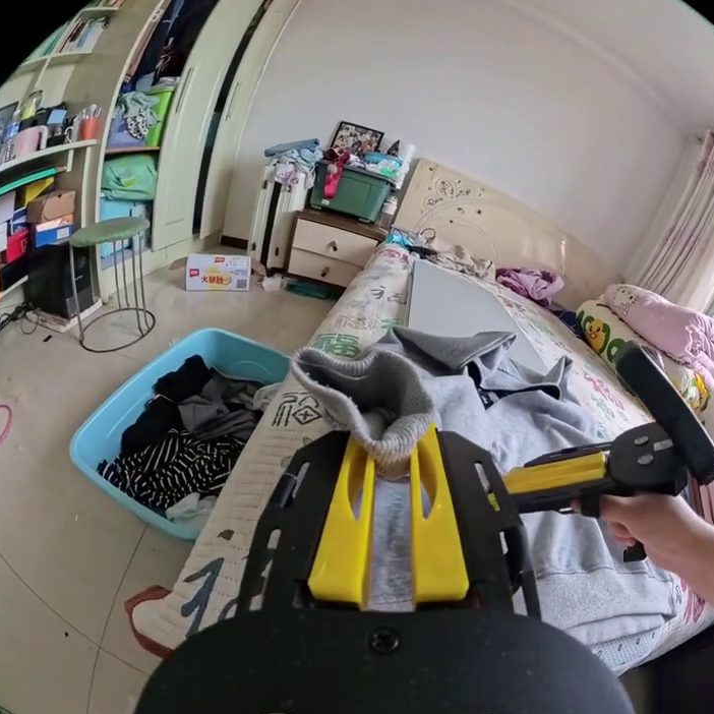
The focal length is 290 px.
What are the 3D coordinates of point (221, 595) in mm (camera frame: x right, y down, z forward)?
(-112, 172, 153)

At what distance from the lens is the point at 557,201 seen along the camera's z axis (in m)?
1.750

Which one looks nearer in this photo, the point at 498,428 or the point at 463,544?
the point at 463,544

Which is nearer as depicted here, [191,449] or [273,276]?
[191,449]

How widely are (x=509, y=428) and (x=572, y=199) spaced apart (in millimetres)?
2399

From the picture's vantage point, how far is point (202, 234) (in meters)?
2.073

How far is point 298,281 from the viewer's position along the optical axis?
6.169 ft

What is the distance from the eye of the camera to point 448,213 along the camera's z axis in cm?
193.3

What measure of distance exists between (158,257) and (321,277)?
46.49 inches

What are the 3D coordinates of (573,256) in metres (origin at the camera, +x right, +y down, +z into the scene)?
(1.731, -0.928, 1.891)

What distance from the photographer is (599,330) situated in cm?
132.7

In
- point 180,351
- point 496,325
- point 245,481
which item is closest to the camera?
point 245,481

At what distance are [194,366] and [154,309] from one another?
925 mm

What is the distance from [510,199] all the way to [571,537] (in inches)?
90.68

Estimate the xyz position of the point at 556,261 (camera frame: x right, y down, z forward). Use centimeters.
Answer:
(157.4, -85.5, 192.5)

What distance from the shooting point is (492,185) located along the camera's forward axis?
181.7 cm

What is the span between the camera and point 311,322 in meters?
1.591

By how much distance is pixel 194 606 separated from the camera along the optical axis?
0.474ft

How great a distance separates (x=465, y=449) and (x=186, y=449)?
66.4 cm

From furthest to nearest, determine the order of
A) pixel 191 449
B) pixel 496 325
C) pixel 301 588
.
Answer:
pixel 496 325 > pixel 191 449 > pixel 301 588

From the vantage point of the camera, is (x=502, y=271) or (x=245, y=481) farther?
(x=502, y=271)

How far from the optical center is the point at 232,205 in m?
2.231

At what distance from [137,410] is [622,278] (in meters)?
3.230
